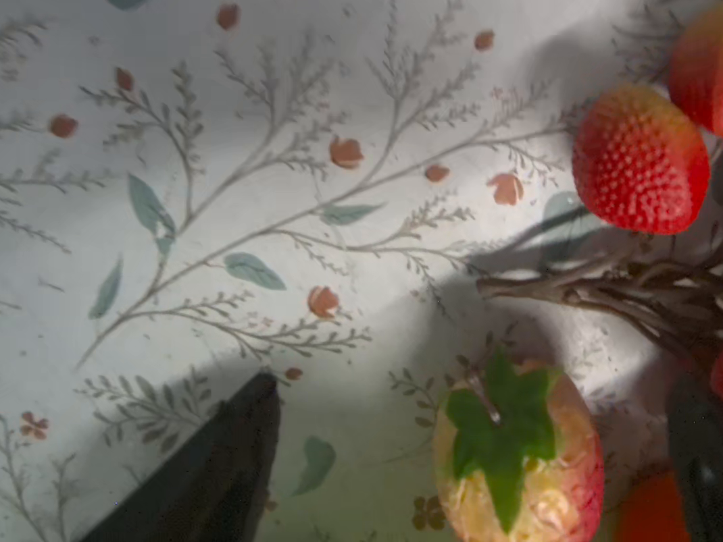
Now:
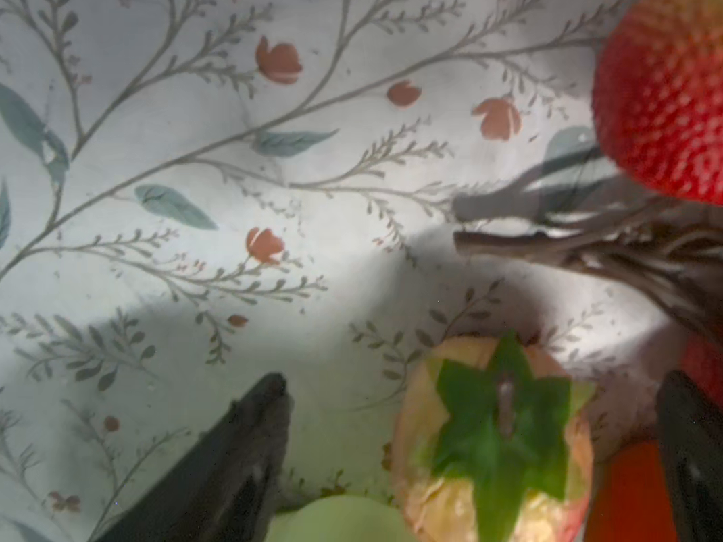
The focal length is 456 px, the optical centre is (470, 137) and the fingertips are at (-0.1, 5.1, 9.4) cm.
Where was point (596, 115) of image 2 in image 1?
[576, 177]
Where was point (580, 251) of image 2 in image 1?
[574, 286]
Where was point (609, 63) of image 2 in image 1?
[581, 141]
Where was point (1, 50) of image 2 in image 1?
[142, 153]
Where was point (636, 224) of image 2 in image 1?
[615, 262]
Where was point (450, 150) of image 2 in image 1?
[471, 214]
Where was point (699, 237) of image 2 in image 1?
[664, 270]
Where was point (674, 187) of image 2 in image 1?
[631, 220]
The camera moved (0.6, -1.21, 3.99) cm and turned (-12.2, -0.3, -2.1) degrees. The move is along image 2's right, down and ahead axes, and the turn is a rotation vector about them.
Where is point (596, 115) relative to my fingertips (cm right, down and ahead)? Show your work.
Same point in image 1: (576, 177)
Lens distortion: small, but non-square pixels can throw off triangulation
Estimated depth ≈ 9.2 cm
Right of the camera = (x - centre x) × depth / focal length = (596 - 470) × 9.2 / 456 = 2.5 cm
Down from the camera = (y - centre y) × depth / focal length = (115 - 137) × 9.2 / 456 = -0.4 cm
Offset = (right, down, depth) - fingertips = (2.5, -0.4, 9.2) - (-0.1, 5.1, 9.4) = (2.6, -5.5, -0.2) cm
Between the fingers? no
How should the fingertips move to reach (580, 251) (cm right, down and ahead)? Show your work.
Same point in image 1: (574, 286)
Lens distortion: small
Without the rotation = (574, 286) rotated by (12.2, 0.3, 2.1) degrees = (568, 188)
Shift in y = 188 - 251 = -63 px
Pixels from centre = 188 - 137 = 51 px
Depth = (focal length × move down - pixels from centre × move ahead) / shift = (456 × (-1.21) - 51 × 3.99) / (-63) = (-551.76 - 203.49) / (-63) = -755.25 / (-63) = 12.0 cm
Right of the camera ≈ 2.9 cm
Down from the camera ≈ 2.8 cm
Offset = (right, down, depth) - fingertips = (2.9, 2.8, 12.0) - (-0.1, 5.1, 9.4) = (3.0, -2.3, 2.6) cm
Between the fingers? no
